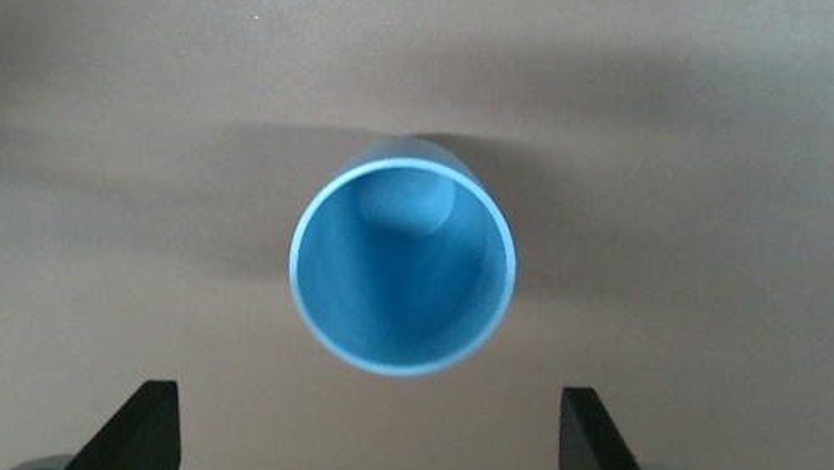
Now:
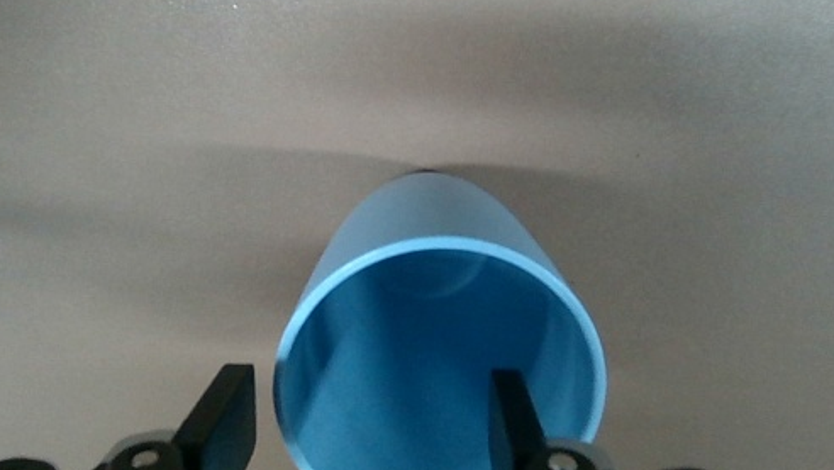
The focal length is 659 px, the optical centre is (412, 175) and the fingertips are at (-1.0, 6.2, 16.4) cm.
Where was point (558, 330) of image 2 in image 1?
[491, 251]
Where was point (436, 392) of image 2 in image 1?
[405, 294]
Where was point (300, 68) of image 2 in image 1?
[307, 63]
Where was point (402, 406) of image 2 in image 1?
[384, 303]
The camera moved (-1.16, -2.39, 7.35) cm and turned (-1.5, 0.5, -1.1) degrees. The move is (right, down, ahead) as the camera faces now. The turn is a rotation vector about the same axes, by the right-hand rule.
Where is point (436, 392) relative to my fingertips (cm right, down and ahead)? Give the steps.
Match in image 1: (405, 294)
Lens distortion: small
With the camera's turn undone = (405, 294) rotated by (1.5, -0.5, 1.1) degrees = (397, 276)
Disparity in y = 276 − 392 = -116 px
Pixels from centre = 276 − 175 = 101 px
Depth = (focal length × move down − pixels from centre × move ahead) ÷ disparity = (659 × (-2.39) − 101 × 7.35) ÷ (-116) = (-1575.01 − 742.35) ÷ (-116) = -2317.36 ÷ (-116) = 20.0 cm
Right of the camera = (x − centre x) × depth ÷ focal length = (436 − 412) × 20.0 ÷ 659 = 0.7 cm
Down from the camera = (y − centre y) × depth ÷ focal length = (392 − 175) × 20.0 ÷ 659 = 6.6 cm
From the fingertips = (right, down, depth) − fingertips = (0.7, 6.6, 20.0) − (-1.0, 6.2, 16.4) = (1.7, 0.4, 3.6) cm
If I closed now, would that point be between the fingertips? no
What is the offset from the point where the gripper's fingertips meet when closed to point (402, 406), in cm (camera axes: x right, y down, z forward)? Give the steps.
Match in image 1: (384, 303)
Lens distortion: small
With the camera's turn undone = (384, 303) rotated by (1.5, -0.5, 1.1) degrees = (376, 285)
Disparity in y = 285 − 406 = -121 px
Pixels from centre = 285 − 175 = 110 px
Depth = (focal length × move down − pixels from centre × move ahead) ÷ disparity = (659 × (-2.39) − 110 × 7.35) ÷ (-121) = (-1575.01 − 808.5) ÷ (-121) = -2383.51 ÷ (-121) = 19.7 cm
Right of the camera = (x − centre x) × depth ÷ focal length = (402 − 412) × 19.7 ÷ 659 = -0.3 cm
Down from the camera = (y − centre y) × depth ÷ focal length = (406 − 175) × 19.7 ÷ 659 = 6.9 cm
From the fingertips = (right, down, depth) − fingertips = (-0.3, 6.9, 19.7) − (-1.0, 6.2, 16.4) = (0.7, 0.7, 3.3) cm
If I closed now, would that point be between the fingertips? no
